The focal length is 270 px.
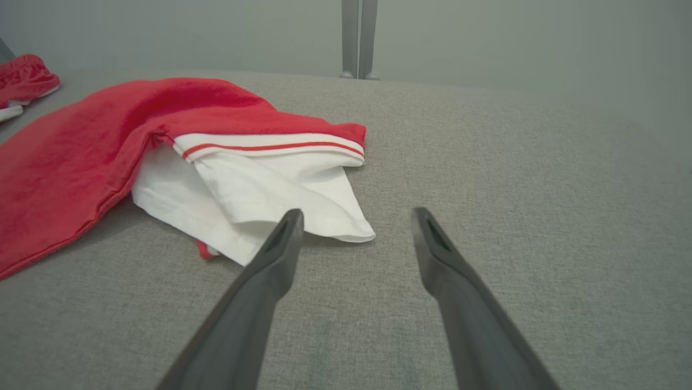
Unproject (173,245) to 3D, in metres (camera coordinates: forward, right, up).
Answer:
(0.209, -0.135, -0.039)

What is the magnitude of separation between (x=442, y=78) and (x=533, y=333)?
634mm

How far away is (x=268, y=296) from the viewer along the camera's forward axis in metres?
0.075

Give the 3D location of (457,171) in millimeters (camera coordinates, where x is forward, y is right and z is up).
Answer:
(267, 111, 24)

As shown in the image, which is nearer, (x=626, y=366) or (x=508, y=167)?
(x=626, y=366)

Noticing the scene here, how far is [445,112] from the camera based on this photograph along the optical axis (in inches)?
13.44

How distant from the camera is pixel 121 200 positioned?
0.233m

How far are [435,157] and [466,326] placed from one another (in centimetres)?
23.3

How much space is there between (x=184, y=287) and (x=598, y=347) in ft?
0.944

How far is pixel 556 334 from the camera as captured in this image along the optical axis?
176mm

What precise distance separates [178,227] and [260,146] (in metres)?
0.089

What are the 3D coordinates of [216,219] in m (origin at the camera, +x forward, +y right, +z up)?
(0.202, -0.097, -0.019)

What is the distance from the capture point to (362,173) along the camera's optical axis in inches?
10.22

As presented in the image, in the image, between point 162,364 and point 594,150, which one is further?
point 594,150

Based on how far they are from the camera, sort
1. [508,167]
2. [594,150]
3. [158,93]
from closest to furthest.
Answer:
[158,93]
[508,167]
[594,150]

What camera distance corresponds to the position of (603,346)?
172mm

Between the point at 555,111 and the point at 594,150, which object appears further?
the point at 555,111

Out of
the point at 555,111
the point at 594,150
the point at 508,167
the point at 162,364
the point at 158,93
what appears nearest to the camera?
the point at 162,364

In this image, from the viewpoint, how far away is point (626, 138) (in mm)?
327

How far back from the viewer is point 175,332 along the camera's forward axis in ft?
0.571

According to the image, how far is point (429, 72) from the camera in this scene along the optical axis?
26.12 inches

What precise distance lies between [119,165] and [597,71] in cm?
90.0

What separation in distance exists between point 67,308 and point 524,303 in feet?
1.060
